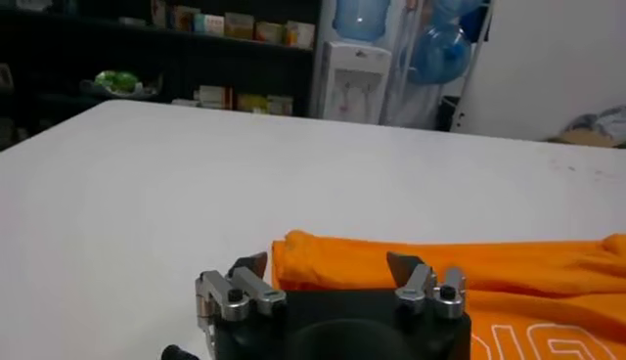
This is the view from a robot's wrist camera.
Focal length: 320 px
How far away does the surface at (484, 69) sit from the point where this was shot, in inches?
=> 77 inches
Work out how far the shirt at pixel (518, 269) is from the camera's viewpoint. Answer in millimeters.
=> 292 millimeters
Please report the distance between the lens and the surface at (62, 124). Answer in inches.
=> 19 inches
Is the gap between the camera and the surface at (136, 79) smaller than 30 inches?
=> No
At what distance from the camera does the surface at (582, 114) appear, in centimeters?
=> 213 centimeters
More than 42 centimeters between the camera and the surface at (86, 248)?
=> No
